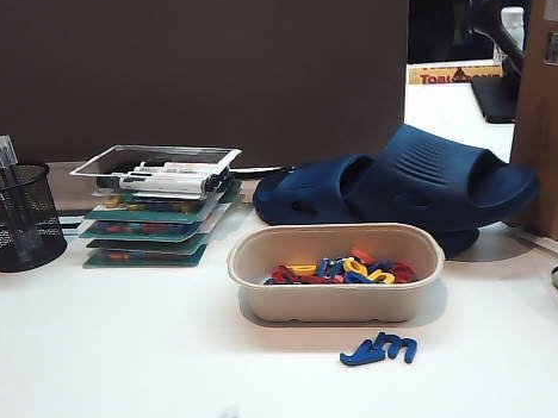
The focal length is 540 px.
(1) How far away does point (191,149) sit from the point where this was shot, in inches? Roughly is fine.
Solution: ~27 inches
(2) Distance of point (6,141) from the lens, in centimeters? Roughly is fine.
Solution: ~63 centimeters
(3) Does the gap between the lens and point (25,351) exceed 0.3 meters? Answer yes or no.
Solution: Yes
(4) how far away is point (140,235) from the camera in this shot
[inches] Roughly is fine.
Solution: ~24 inches
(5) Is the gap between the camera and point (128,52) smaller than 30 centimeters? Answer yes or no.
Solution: No
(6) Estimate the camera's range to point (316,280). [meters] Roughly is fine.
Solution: ~0.51 meters
